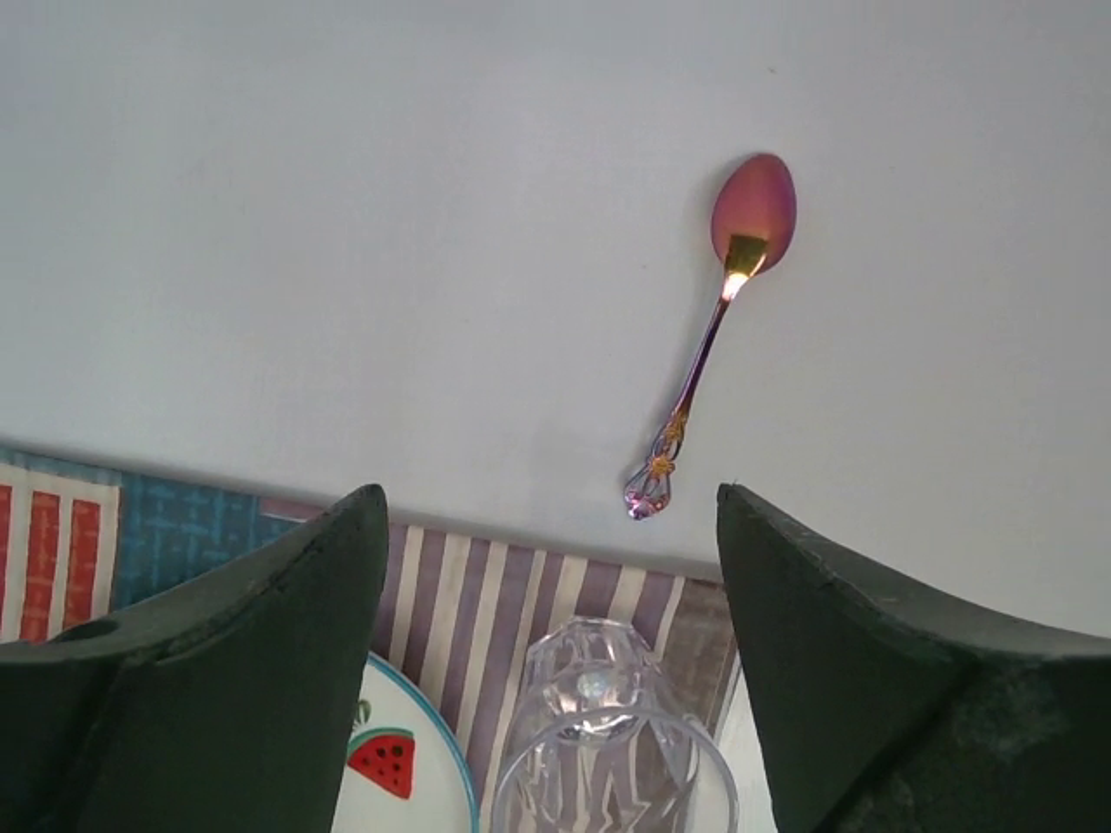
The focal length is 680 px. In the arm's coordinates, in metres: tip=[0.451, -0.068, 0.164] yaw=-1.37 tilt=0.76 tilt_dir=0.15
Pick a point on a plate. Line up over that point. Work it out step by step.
Plate: pixel (407, 776)
Where the gripper would land: (538, 420)
Error right in the image: about -0.062 m
Error up in the image: about -0.163 m
Image right, in the arm's axes = (cos(yaw), sin(yaw)) = (cos(-1.37), sin(-1.37)) = (0.199, -0.980)
Image up, in the arm's axes = (-sin(yaw), cos(yaw)) = (0.980, 0.199)
Move = error right * image right + error up * image up = -0.062 * (0.199, -0.980) + (-0.163) * (0.980, 0.199) = (-0.172, 0.028) m
Goal = tip + move = (0.451, -0.068) + (-0.172, 0.028) = (0.279, -0.040) m
Length of the move = sqrt((-0.172)^2 + 0.028^2) = 0.174 m
Lined up before the move (within 0.02 m)? 0.174 >= 0.02, so no
